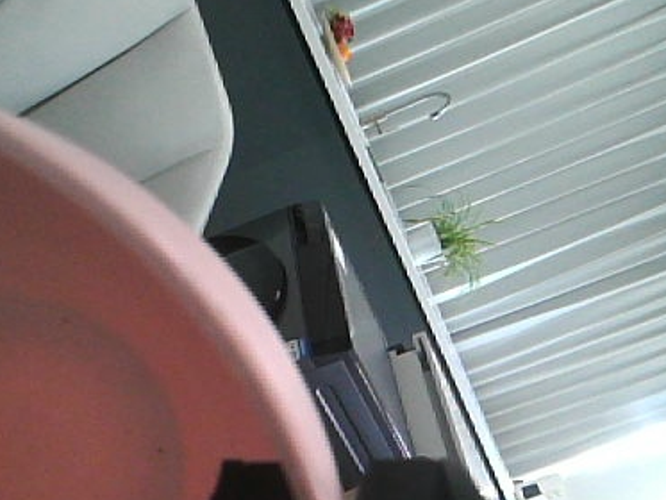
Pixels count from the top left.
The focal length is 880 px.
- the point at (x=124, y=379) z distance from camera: 155 millimeters
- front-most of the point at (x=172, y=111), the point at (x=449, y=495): the point at (x=449, y=495)
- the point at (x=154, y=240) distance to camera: 104 millimeters
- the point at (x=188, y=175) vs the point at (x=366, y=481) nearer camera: the point at (x=366, y=481)
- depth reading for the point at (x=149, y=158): 1075 millimeters
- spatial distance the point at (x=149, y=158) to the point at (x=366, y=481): 1003 millimeters
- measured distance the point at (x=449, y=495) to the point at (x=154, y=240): 46 millimeters
